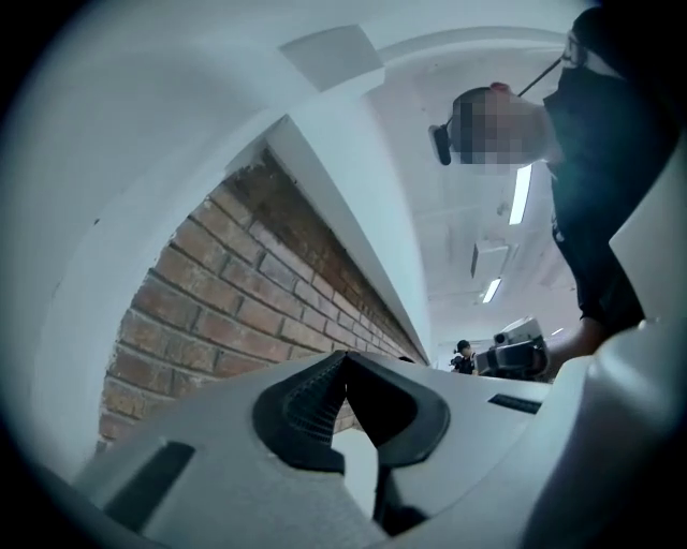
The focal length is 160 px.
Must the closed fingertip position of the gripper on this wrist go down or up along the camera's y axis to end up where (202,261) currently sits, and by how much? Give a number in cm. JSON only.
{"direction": "up", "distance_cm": 7.5}

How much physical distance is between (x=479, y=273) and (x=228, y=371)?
11.784ft

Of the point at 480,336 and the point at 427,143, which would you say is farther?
the point at 480,336

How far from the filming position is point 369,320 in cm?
85.1

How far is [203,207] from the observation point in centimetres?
24.7

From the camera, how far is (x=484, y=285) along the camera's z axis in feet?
9.93

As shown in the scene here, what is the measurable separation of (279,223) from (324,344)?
1.329 feet

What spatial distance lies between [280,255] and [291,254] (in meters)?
0.04

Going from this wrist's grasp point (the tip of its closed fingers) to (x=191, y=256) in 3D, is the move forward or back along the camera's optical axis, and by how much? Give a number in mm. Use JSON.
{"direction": "forward", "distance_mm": 118}

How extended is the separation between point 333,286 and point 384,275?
0.25 m

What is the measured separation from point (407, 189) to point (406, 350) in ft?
6.62

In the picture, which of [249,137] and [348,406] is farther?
[348,406]

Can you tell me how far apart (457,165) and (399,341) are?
2.13 meters

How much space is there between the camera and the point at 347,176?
0.46 m

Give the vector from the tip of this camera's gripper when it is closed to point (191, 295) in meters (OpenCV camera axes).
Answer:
(-0.272, -0.013, 0.112)

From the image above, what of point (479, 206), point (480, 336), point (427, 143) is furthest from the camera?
point (480, 336)

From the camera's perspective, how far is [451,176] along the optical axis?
5.399 ft

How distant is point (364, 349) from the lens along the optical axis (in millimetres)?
762

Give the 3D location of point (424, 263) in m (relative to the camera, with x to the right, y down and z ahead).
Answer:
(1.653, -0.191, 3.073)

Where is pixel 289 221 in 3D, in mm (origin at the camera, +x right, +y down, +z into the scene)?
(-154, -148, 444)

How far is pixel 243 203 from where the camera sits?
32.4 centimetres

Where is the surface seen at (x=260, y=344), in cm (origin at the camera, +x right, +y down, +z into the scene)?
(-18.6, 16.3, 32.6)

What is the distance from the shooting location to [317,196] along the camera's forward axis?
1.451ft

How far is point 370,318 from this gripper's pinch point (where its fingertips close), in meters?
0.80

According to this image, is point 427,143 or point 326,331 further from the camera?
point 427,143

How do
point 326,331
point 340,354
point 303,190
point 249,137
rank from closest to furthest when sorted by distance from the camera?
point 340,354 < point 249,137 < point 303,190 < point 326,331

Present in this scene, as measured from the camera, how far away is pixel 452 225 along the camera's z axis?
2.22 meters
